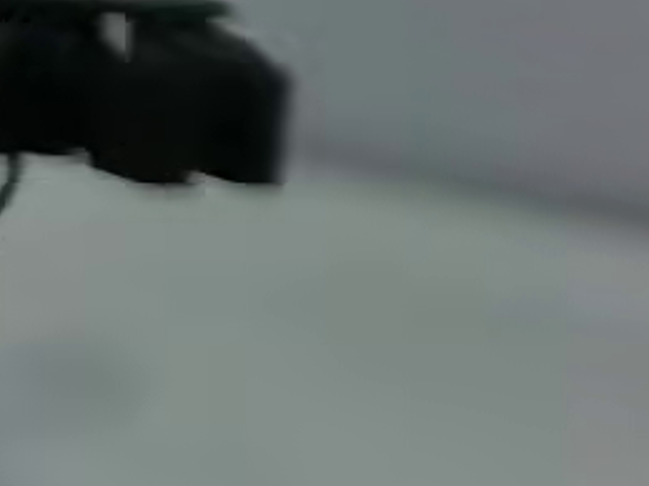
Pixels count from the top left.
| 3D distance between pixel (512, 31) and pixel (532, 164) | 7 cm |
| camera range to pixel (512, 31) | 75 cm |
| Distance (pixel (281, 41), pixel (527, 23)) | 12 cm |
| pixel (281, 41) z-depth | 75 cm |
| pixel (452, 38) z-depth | 75 cm |
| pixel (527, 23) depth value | 75 cm |
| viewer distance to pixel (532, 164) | 79 cm |
